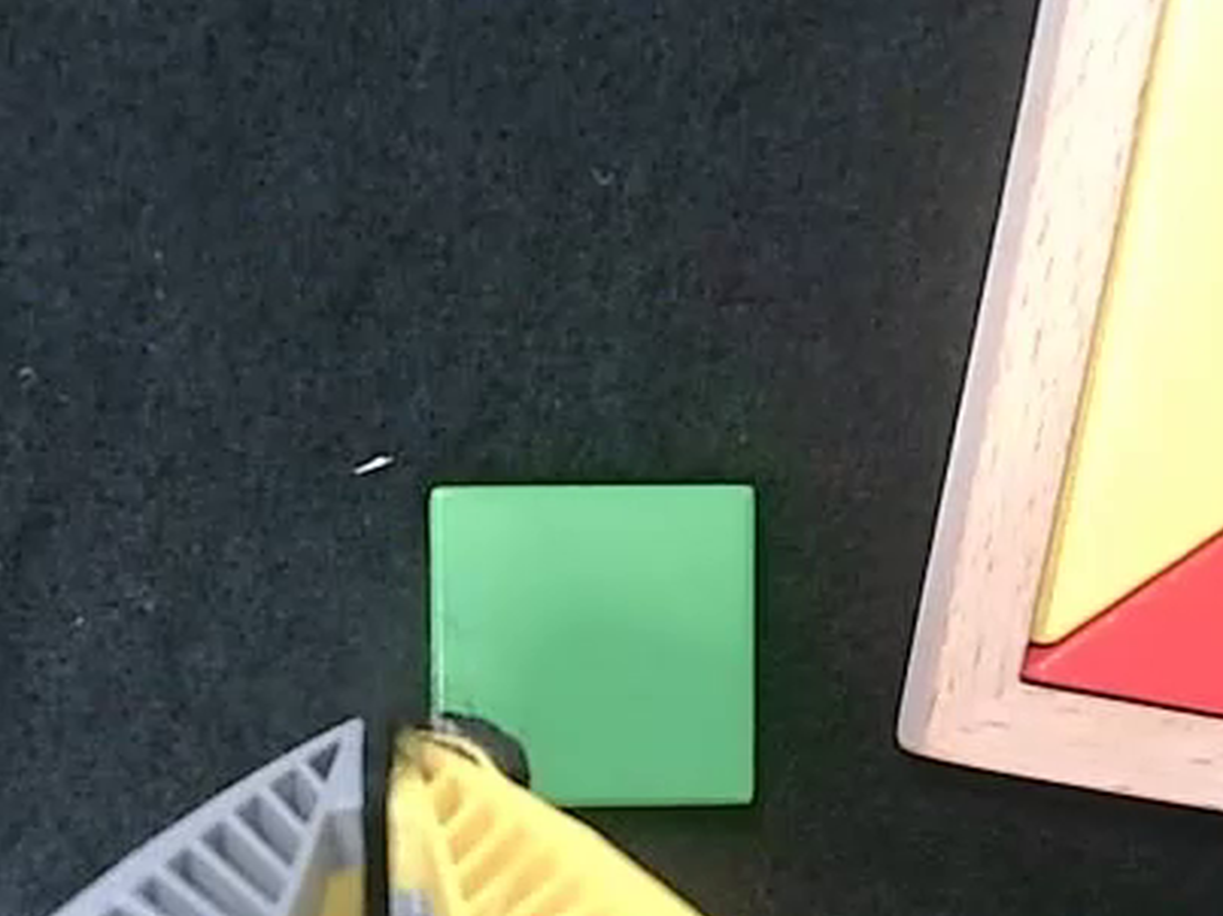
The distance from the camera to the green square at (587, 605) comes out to 14.9 cm.
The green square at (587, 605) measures 3.4 cm across.
